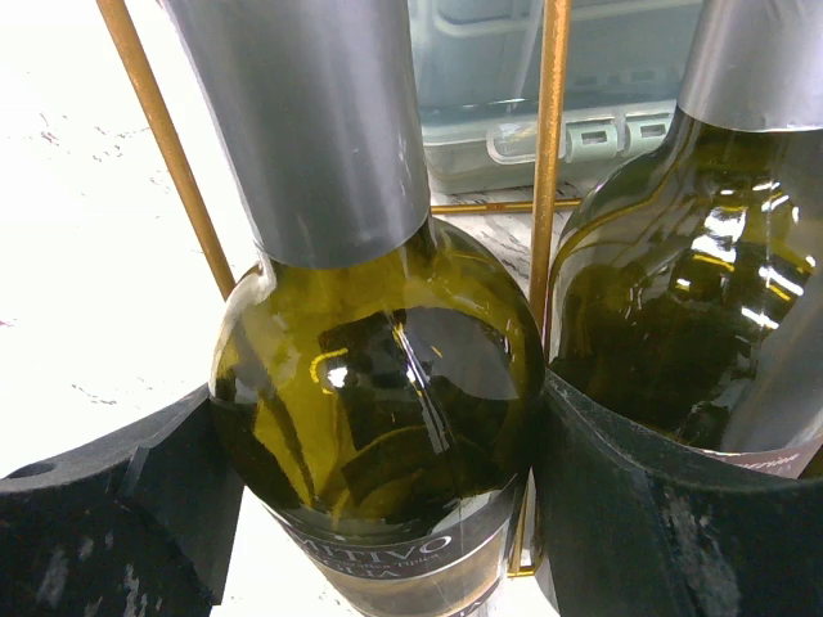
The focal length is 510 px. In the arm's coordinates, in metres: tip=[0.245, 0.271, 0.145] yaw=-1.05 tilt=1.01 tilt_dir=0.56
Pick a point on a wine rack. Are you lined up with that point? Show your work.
Wine rack: pixel (553, 154)
Spot straight below the gripper: (395, 378)
Gap right in the image: about 0.040 m
Gap up in the image: about 0.047 m
Image right, in the arm's axes = (cos(yaw), sin(yaw)) = (cos(-1.05), sin(-1.05)) = (0.498, -0.867)
Image up, in the arm's axes = (-sin(yaw), cos(yaw)) = (0.867, 0.498)
Move = gap right * image right + gap up * image up = 0.040 * (0.498, -0.867) + 0.047 * (0.867, 0.498) = (0.061, -0.011) m
Goal = tip + move = (0.245, 0.271) + (0.061, -0.011) = (0.306, 0.260) m
Distance to move = sqrt(0.061^2 + (-0.011)^2) = 0.062 m
Lined up (within 0.02 m)? 0.062 >= 0.02, so no
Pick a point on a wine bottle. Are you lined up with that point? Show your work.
Wine bottle: pixel (374, 373)
Spot straight below the gripper: (395, 378)
Gap right in the image: about 0.002 m
Gap up in the image: about 0.000 m
Image right, in the arm's axes = (cos(yaw), sin(yaw)) = (cos(-1.05), sin(-1.05)) = (0.498, -0.867)
Image up, in the arm's axes = (-sin(yaw), cos(yaw)) = (0.867, 0.498)
Move = gap right * image right + gap up * image up = 0.002 * (0.498, -0.867) + 0.000 * (0.867, 0.498) = (0.001, -0.002) m
Goal = tip + move = (0.245, 0.271) + (0.001, -0.002) = (0.246, 0.269) m
Distance to move = sqrt(0.001^2 + (-0.002)^2) = 0.002 m
Lined up (within 0.02 m)? 0.002 < 0.02, so yes
